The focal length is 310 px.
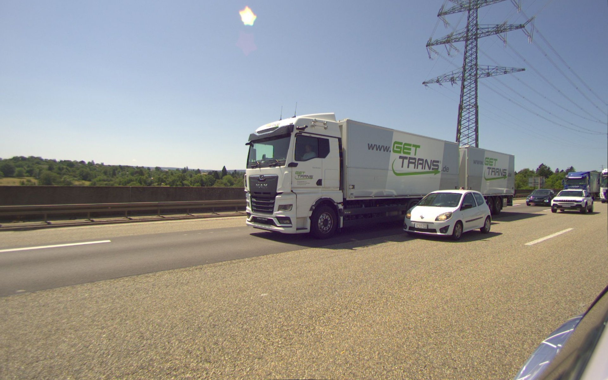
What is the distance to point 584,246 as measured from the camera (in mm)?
8092

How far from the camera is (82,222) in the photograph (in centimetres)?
1194

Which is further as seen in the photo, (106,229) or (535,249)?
(106,229)

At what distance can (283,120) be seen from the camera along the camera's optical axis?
30.8 ft

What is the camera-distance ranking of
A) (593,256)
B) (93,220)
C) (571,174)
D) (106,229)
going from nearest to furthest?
(593,256) → (106,229) → (93,220) → (571,174)

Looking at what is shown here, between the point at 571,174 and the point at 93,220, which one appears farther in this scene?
the point at 571,174

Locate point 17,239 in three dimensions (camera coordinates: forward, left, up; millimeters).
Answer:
(8852, 7945, -1434)

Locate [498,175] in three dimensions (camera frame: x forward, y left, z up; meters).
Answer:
(18.28, -11.55, 0.58)

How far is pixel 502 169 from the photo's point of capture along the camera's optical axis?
61.3 ft

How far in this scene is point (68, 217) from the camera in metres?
12.8

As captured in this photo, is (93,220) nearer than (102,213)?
Yes

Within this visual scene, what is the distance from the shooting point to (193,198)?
1619cm

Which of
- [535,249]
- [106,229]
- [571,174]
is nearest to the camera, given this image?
[535,249]

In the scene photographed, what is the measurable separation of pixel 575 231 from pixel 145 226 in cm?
1533

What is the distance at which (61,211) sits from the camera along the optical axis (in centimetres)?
1177

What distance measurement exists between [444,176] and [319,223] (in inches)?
306

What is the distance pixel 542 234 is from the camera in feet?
33.7

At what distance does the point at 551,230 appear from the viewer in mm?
11223

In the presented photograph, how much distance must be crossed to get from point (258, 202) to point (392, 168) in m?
5.11

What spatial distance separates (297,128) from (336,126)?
162 cm

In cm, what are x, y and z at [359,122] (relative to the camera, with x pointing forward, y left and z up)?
(1030, -196, 203)

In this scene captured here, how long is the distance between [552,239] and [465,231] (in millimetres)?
2382

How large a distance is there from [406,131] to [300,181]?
17.9ft
